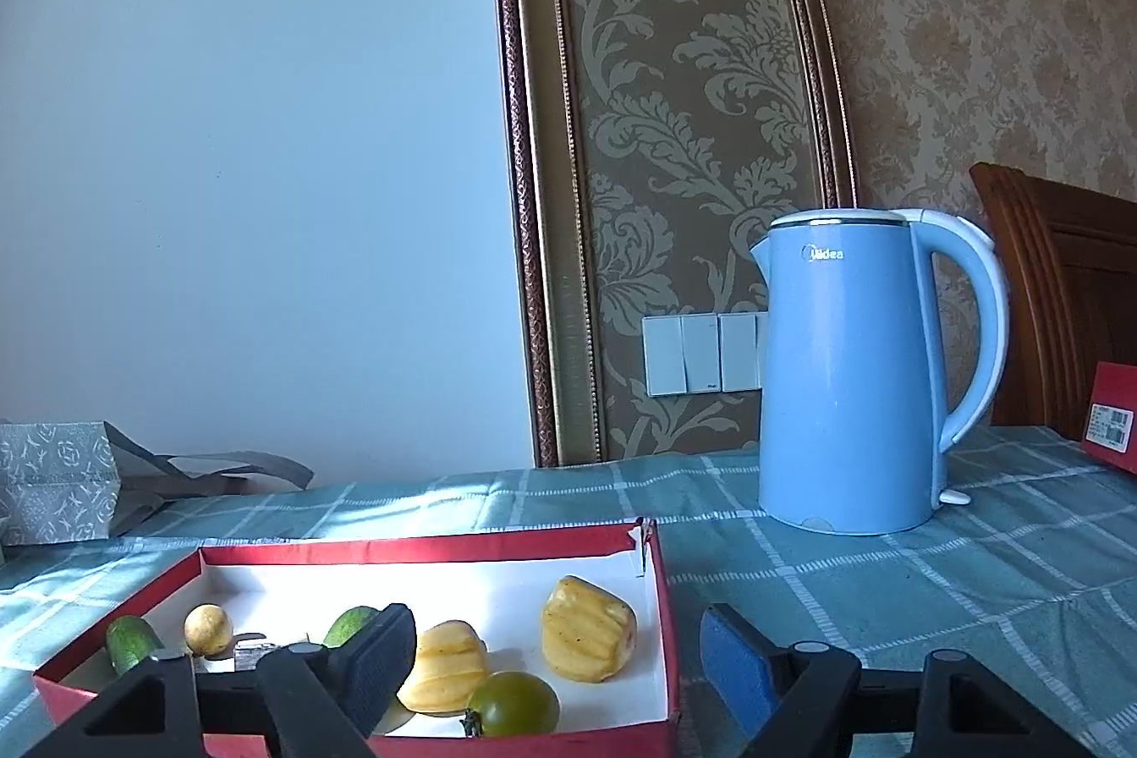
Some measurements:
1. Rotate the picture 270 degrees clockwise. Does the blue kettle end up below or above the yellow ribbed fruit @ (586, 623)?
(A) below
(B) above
(B) above
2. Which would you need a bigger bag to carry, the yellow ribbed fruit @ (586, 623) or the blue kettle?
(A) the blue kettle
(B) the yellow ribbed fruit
(A) the blue kettle
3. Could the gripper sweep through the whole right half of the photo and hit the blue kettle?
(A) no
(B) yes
(B) yes
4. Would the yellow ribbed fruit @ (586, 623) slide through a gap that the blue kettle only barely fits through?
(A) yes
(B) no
(A) yes
